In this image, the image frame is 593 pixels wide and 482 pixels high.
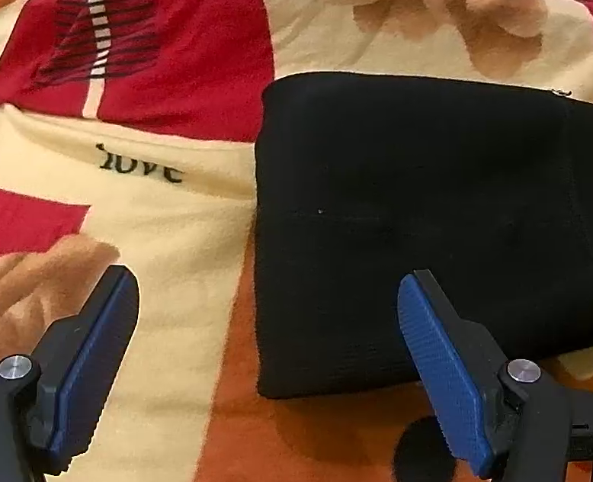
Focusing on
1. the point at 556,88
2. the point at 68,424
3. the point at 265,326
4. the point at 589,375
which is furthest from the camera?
the point at 556,88

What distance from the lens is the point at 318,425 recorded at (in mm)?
181

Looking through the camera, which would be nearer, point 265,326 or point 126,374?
point 265,326

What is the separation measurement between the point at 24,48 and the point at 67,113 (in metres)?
0.093

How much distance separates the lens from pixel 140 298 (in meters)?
0.213

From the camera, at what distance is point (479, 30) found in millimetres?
284

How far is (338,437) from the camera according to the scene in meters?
0.178

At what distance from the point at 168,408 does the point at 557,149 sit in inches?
8.39

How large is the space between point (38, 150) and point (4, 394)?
250 mm

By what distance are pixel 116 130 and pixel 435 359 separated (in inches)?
9.90

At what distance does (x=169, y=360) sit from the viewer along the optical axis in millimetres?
195

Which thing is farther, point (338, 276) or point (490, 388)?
point (338, 276)

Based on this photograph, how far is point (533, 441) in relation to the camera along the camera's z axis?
6.3cm

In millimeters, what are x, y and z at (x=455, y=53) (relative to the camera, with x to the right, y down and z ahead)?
(111, -124, 290)

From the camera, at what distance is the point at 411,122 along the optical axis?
0.656 feet

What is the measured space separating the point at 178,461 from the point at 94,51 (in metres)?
0.288

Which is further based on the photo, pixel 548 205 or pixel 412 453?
pixel 548 205

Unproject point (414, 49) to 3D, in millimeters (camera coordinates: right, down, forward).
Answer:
(82, -127, 292)

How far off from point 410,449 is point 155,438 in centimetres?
10.2

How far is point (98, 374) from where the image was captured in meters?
0.088

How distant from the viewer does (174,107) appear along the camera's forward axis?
0.287 m

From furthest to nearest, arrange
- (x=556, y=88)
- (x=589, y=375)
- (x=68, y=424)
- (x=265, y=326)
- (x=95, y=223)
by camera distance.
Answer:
(x=556, y=88) > (x=95, y=223) > (x=589, y=375) > (x=265, y=326) > (x=68, y=424)

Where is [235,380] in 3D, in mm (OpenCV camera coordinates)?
(-25, 59, 192)
